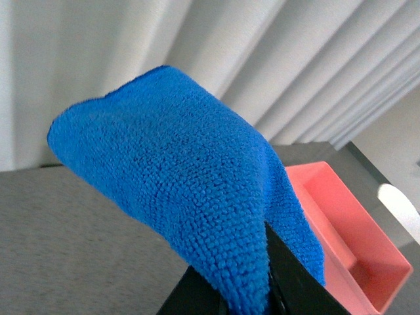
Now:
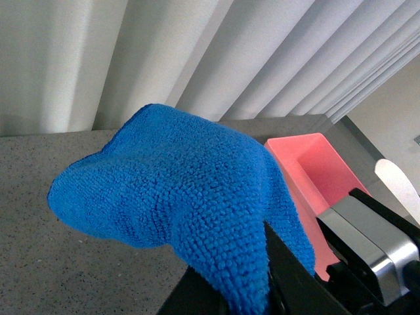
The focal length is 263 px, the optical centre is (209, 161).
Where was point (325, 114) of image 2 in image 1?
[329, 141]
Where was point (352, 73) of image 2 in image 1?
[354, 107]
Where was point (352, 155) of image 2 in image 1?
[356, 181]
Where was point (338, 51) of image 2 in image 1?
[340, 89]
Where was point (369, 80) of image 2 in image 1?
[369, 112]
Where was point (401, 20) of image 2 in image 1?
[395, 63]
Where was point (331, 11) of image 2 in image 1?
[333, 59]
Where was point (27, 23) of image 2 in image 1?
[85, 79]
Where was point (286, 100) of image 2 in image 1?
[293, 131]
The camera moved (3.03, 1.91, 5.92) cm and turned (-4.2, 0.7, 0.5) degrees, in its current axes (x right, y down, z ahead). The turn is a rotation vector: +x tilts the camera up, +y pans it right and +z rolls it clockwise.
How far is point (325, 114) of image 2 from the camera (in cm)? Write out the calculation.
Same point in image 1: (329, 141)
Lens distortion: small
Corrected for the turn = (329, 141) rotated by (4.2, -0.7, -0.5) degrees = (326, 121)
Disparity in y = 121 - 114 = 7 px, too small to triangulate
Depth: about 100.8 cm
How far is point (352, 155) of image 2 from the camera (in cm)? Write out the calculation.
Same point in image 1: (356, 181)
Lens distortion: small
Corrected for the turn = (356, 181) rotated by (4.2, -0.7, -0.5) degrees = (352, 160)
Disparity in y = 160 - 155 = 5 px, too small to triangulate
Depth: about 96.8 cm
